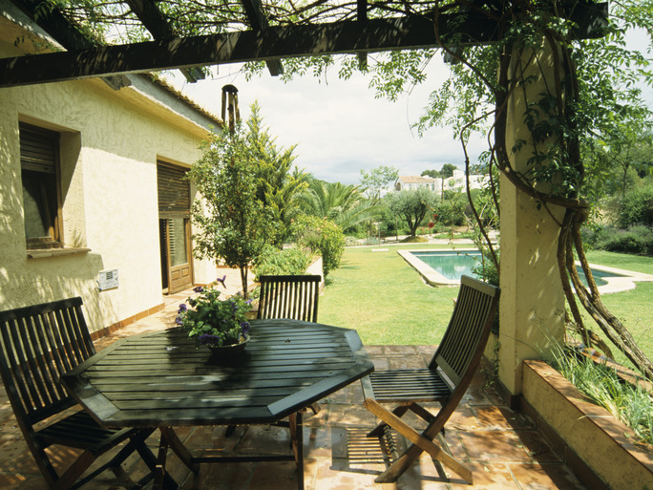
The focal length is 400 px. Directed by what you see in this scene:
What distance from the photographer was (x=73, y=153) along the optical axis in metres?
4.81

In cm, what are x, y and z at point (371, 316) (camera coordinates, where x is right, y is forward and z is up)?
(72, 637, -115)

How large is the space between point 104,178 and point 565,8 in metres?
5.40

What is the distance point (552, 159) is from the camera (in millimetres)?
2845

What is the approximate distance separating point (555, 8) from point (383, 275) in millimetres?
8435

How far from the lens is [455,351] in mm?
2600

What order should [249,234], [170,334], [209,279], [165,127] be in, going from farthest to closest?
[209,279]
[165,127]
[249,234]
[170,334]

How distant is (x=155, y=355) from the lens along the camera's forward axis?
89.6 inches

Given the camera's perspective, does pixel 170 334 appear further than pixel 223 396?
Yes

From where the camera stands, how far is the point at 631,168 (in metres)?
3.19

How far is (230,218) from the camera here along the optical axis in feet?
17.7

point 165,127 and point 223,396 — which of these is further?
point 165,127

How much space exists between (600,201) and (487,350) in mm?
1635

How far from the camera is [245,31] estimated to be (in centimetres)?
326

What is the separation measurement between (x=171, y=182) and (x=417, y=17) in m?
5.97

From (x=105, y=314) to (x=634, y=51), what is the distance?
20.2 ft

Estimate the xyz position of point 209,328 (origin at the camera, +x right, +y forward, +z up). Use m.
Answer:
(-0.62, 2.07, -0.44)

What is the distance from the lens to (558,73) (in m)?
2.90

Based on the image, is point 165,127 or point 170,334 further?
point 165,127

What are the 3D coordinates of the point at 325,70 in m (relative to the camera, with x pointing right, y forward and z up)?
(-0.02, 4.36, 1.92)

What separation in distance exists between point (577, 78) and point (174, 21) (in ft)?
10.8

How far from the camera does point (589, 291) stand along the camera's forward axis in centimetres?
309

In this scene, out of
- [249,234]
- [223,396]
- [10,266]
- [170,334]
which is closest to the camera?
[223,396]
